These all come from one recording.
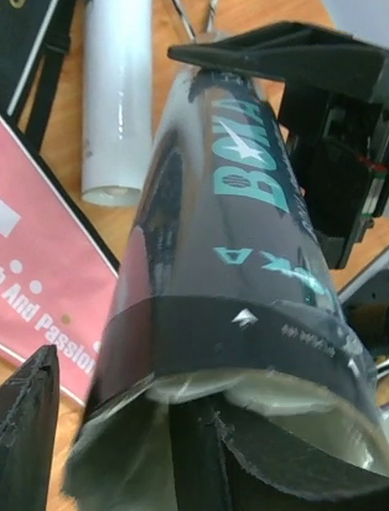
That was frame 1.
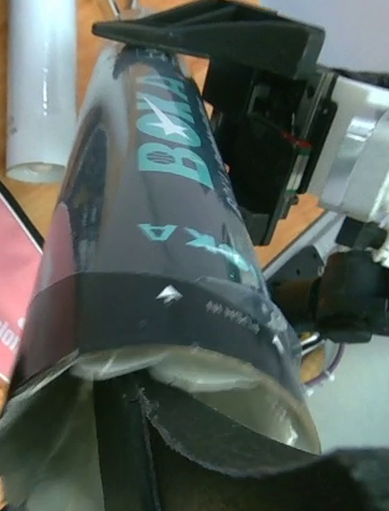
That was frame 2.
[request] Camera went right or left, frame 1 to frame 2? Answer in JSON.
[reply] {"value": "right"}
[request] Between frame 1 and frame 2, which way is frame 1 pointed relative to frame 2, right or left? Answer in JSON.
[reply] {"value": "left"}
